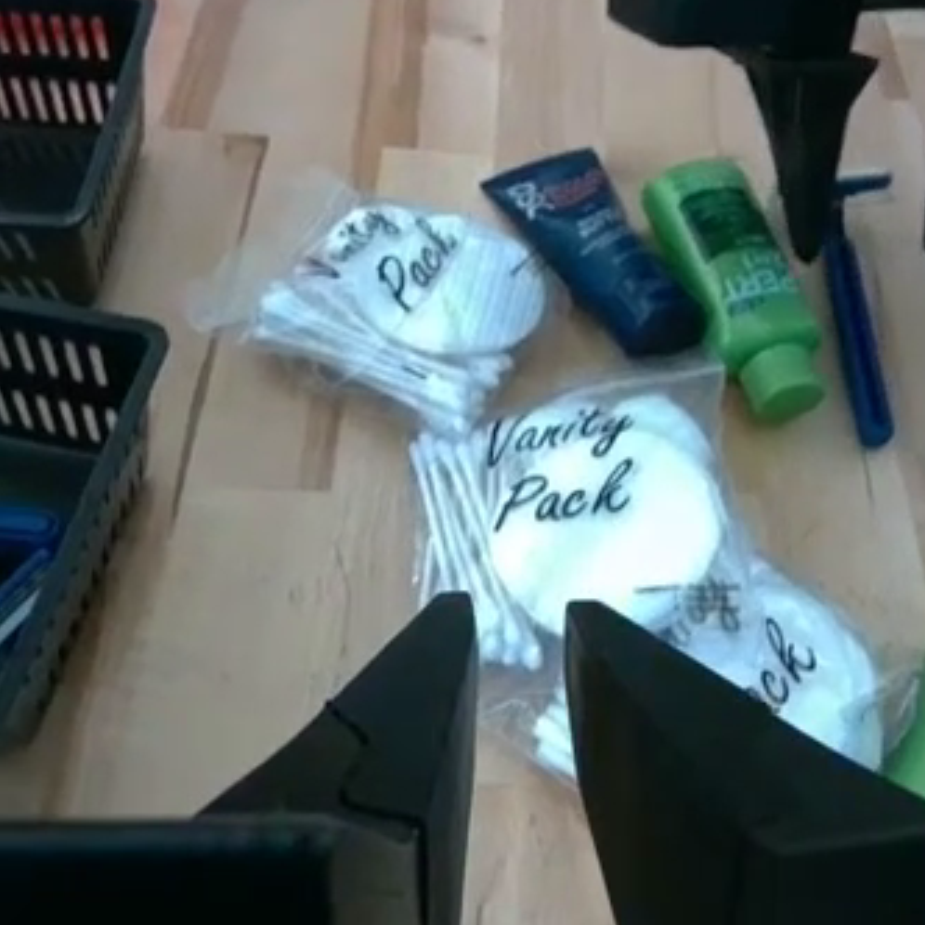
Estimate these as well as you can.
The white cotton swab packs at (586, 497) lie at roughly 233 mm from the camera.
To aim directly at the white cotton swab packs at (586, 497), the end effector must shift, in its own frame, down.
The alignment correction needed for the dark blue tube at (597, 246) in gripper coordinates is 41 mm right and 25 mm up.
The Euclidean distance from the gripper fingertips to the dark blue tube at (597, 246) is 211 mm.
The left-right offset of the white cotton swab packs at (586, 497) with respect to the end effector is 27 mm right.
